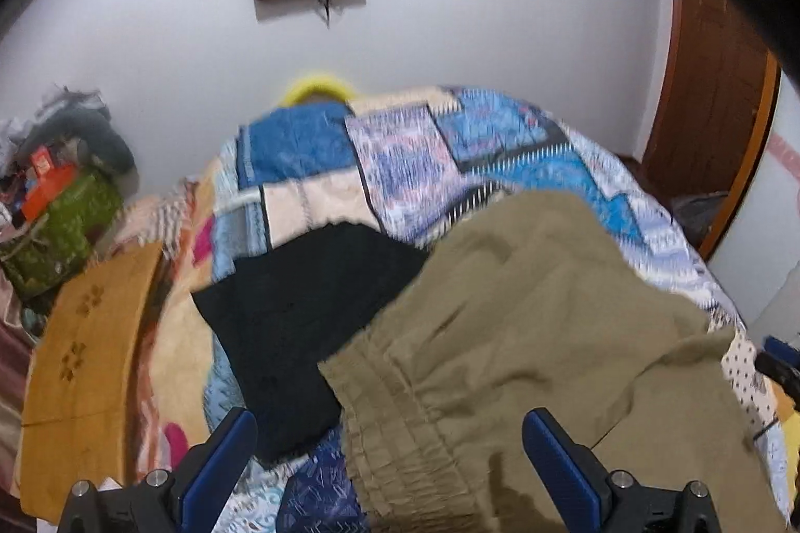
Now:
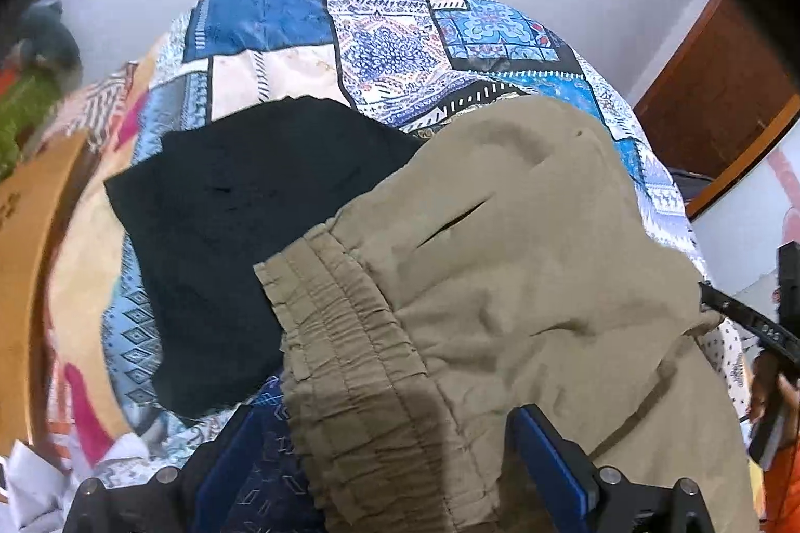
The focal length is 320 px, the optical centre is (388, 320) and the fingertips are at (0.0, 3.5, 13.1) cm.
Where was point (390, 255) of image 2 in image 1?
[409, 350]
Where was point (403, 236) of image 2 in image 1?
[416, 335]
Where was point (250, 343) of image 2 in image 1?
[314, 411]
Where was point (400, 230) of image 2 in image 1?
[414, 331]
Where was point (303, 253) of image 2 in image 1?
[352, 355]
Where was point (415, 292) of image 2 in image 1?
[424, 374]
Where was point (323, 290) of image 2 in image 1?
[367, 379]
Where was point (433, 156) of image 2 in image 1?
[435, 269]
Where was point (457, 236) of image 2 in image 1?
[449, 331]
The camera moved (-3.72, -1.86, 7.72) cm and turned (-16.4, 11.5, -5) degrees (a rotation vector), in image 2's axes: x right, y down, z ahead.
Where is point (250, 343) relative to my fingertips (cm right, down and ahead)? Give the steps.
Same point in image 1: (314, 411)
Lens distortion: too large to triangulate
Depth ≈ 17.3 cm
Right of the camera ≈ -8.0 cm
Down from the camera ≈ 1.3 cm
Offset = (right, down, depth) − fingertips = (-8.0, 1.3, 17.3) − (0.0, 3.5, 13.1) = (-8.0, -2.2, 4.2) cm
Is that point where the fingertips would close? no
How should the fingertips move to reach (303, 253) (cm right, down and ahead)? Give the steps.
Same point in image 1: (352, 355)
Lens distortion: too large to triangulate
Depth ≈ 16.9 cm
Right of the camera ≈ -4.7 cm
Down from the camera ≈ -3.7 cm
Offset = (right, down, depth) − fingertips = (-4.7, -3.7, 16.9) − (0.0, 3.5, 13.1) = (-4.7, -7.2, 3.8) cm
Is that point where the fingertips would close? no
